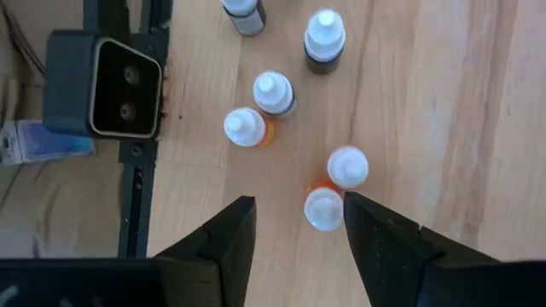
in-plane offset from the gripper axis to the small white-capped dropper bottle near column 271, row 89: 12 mm left, then 41 mm up
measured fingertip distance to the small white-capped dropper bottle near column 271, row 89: 47 mm
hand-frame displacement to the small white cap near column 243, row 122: 23 mm left, then 28 mm up, then 16 mm forward
